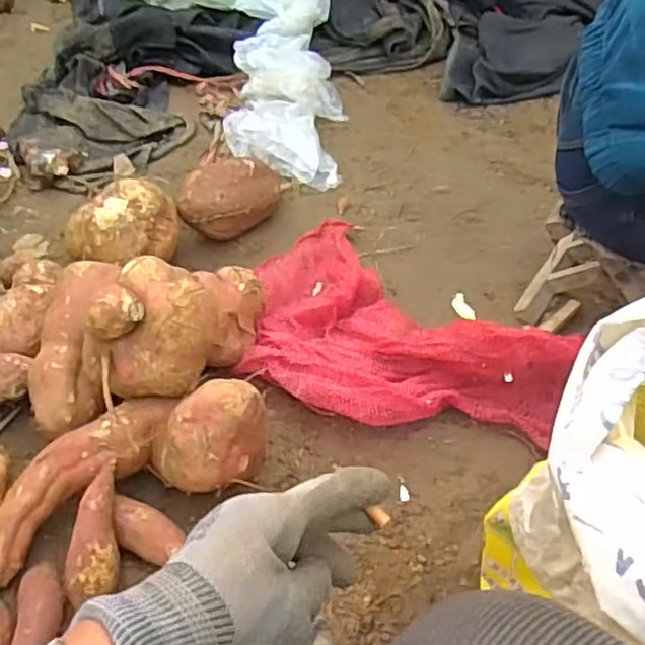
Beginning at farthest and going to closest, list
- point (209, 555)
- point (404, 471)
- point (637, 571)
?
point (404, 471) > point (209, 555) > point (637, 571)

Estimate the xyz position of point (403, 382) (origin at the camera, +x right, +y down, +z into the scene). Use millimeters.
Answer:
(107, 80, 911)

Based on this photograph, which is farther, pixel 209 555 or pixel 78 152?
pixel 78 152

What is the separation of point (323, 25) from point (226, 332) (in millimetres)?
1058

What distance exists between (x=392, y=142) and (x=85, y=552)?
3.420 ft

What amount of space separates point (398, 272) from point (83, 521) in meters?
0.631

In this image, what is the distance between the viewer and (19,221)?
4.092 feet

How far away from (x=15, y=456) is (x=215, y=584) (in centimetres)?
65.8

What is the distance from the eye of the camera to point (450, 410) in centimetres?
91.6

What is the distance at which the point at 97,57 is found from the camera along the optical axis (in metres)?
1.583

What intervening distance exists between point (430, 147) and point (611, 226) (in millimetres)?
718

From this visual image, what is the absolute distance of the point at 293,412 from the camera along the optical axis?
3.001 ft

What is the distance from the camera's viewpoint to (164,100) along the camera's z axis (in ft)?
5.257

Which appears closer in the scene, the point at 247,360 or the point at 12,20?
the point at 247,360

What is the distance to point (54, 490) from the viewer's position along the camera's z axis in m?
0.762

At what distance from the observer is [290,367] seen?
0.902 meters

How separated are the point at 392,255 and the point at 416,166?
0.298m

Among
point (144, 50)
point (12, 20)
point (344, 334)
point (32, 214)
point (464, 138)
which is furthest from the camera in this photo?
point (12, 20)

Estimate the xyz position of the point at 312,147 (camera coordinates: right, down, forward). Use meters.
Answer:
(-0.019, -0.343, 1.350)

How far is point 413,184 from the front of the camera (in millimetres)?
1339

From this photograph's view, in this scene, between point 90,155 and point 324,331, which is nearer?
point 324,331

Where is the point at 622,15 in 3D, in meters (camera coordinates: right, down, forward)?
(0.319, -0.326, 0.738)

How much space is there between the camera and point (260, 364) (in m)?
0.931
